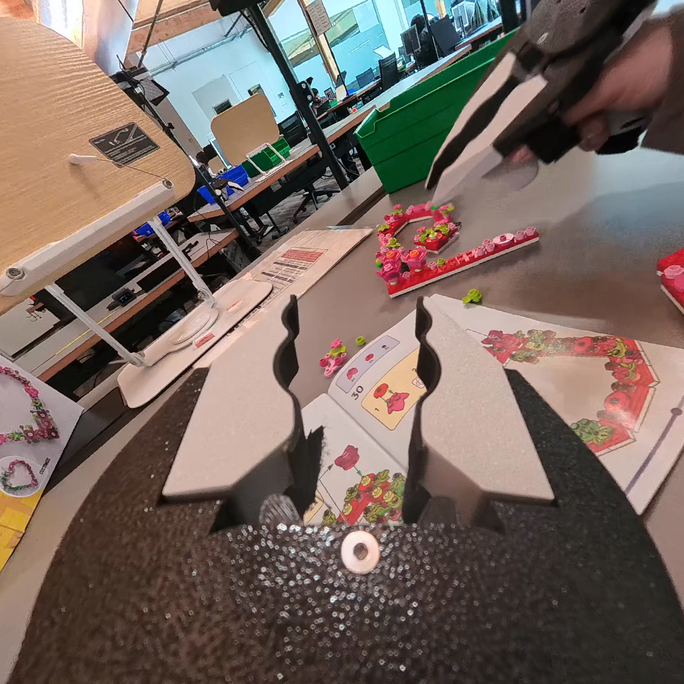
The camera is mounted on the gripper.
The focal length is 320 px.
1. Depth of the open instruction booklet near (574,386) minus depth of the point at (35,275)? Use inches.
-6.2 in
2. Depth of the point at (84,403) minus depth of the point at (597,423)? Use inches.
13.3 in
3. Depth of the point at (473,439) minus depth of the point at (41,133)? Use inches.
-11.1 in
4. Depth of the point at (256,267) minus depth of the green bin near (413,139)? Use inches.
4.8 in
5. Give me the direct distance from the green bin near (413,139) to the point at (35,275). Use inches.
18.4 in
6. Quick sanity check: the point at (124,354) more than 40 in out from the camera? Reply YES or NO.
NO
